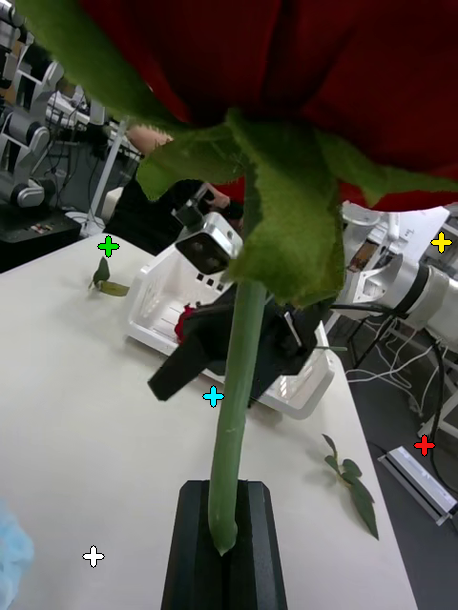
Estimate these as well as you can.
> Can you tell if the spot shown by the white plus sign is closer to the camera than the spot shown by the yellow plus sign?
Yes
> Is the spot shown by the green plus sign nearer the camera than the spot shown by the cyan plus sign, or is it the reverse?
The spot shown by the cyan plus sign
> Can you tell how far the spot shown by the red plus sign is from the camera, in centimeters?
253 cm
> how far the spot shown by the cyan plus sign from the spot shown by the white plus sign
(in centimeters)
31 cm
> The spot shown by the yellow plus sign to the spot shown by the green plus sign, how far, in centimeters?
531 cm
